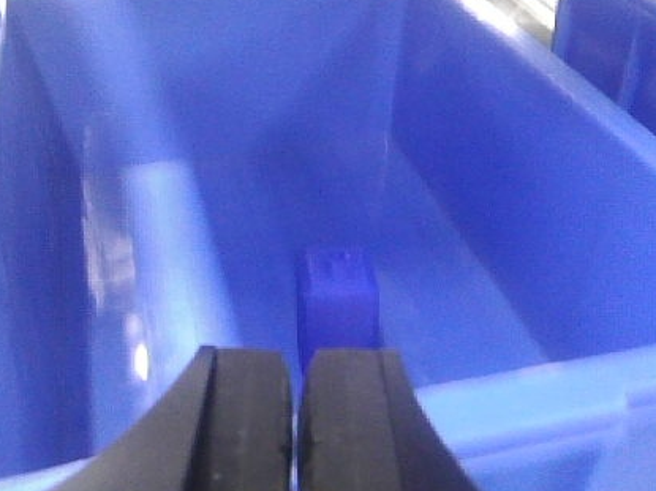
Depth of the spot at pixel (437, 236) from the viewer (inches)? 24.3
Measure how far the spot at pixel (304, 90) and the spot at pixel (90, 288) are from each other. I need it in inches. 10.2
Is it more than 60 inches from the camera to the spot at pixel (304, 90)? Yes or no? No
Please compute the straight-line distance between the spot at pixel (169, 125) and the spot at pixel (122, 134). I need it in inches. 1.6
